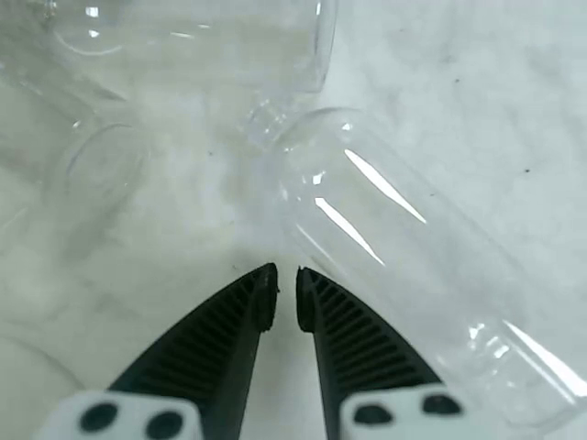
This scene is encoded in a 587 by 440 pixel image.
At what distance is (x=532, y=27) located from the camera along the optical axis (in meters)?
0.165

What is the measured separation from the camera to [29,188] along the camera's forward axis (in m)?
0.169

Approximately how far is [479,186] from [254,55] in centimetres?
10.3

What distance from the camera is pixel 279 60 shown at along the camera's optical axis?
0.549 ft

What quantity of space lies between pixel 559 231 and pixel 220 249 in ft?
0.427

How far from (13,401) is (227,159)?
12.8 centimetres

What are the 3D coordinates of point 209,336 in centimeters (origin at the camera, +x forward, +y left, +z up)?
(10.2, 2.3, -2.9)

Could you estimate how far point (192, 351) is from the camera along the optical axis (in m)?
0.096

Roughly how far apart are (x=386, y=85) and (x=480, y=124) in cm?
3.9

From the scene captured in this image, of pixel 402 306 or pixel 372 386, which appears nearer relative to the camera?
pixel 372 386

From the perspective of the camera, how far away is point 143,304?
16.4 cm

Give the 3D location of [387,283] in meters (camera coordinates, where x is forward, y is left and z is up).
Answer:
(0.160, -0.033, -0.025)

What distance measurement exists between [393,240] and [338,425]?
0.311ft

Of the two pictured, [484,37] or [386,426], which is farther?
[484,37]

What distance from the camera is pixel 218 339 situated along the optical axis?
0.102m

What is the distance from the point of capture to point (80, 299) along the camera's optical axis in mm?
165

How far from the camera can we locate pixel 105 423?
71 millimetres

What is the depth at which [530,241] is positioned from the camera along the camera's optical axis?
157 mm

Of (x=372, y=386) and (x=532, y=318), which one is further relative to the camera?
(x=532, y=318)

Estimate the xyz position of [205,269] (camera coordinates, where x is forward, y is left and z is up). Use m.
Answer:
(0.165, 0.038, -0.020)
